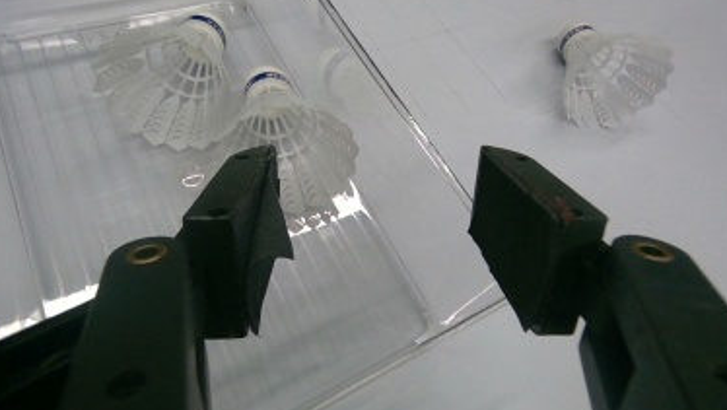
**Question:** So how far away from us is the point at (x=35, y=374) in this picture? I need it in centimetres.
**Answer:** That's 6.3 cm.

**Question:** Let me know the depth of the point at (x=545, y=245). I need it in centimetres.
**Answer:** Estimated at 8.3 cm.

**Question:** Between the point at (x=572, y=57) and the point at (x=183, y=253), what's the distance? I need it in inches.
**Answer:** I'd say 11.5 in.

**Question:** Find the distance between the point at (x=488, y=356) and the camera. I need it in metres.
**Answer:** The depth is 0.200 m.

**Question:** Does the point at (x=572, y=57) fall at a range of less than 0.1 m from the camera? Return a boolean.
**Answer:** false

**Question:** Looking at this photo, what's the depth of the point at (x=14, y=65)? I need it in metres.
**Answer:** Roughly 0.226 m.

